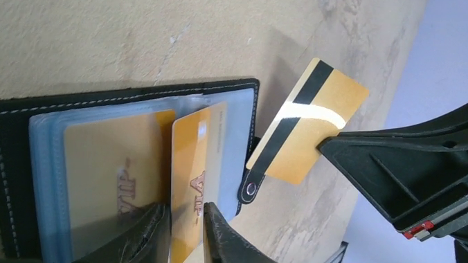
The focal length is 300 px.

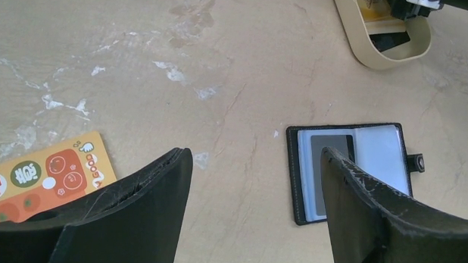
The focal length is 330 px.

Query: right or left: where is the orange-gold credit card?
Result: left
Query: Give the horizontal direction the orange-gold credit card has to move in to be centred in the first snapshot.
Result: left
